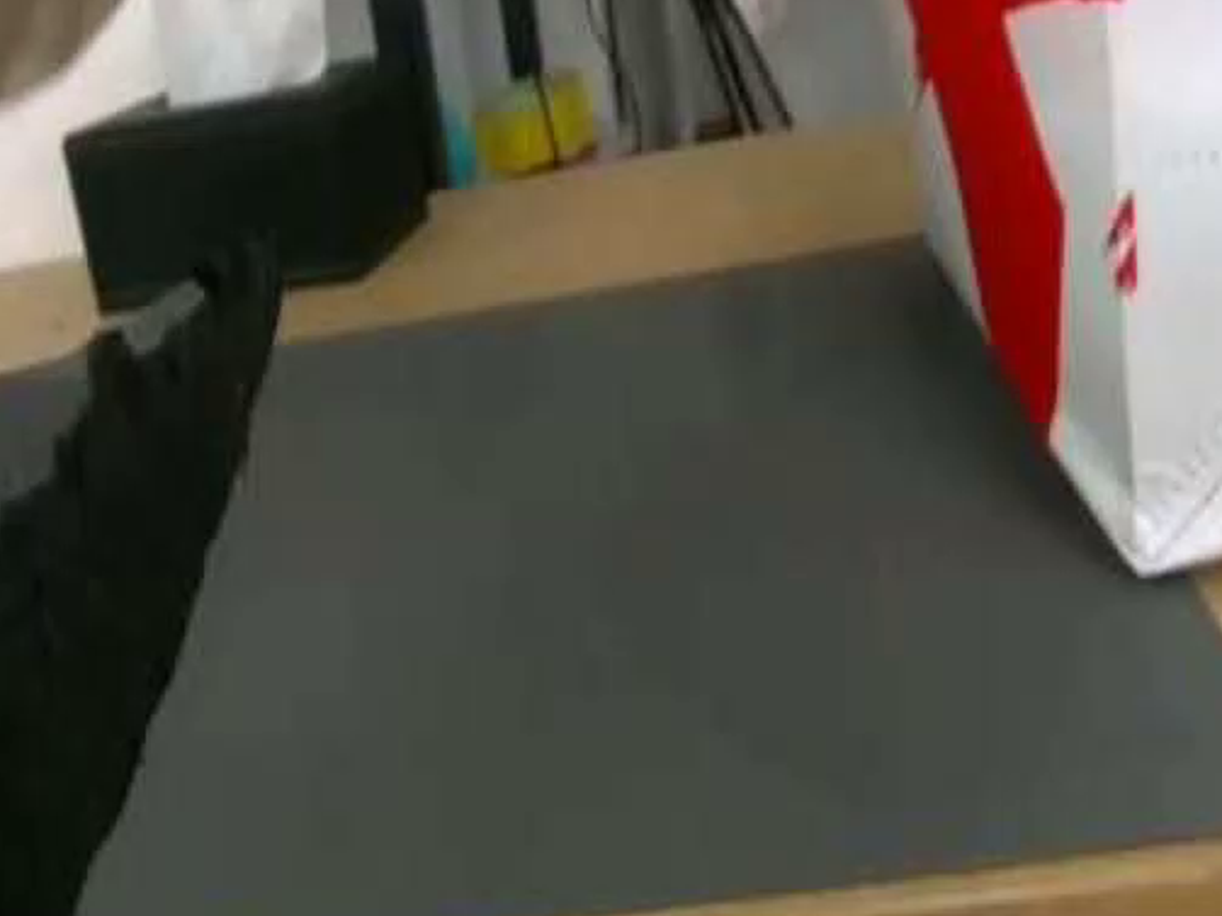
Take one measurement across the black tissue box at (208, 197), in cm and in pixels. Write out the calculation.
Actual size ≈ 22.8 cm
Edge pixels: (80, 222), (421, 157)
Size in the image = √((421 - 80)² + (222 - 157)²) = 347 px
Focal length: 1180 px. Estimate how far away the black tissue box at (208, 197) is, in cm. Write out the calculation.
Depth = focal length · actual size / size in the image = 1180 · 22.8 / 347 = 77.5 cm
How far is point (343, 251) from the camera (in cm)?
76.3
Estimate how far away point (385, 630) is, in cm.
42.2
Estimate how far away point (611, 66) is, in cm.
216.8
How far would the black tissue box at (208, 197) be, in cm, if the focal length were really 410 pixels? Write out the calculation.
Depth = focal length · actual size / size in the image = 410 · 22.8 / 347 = 26.9 cm
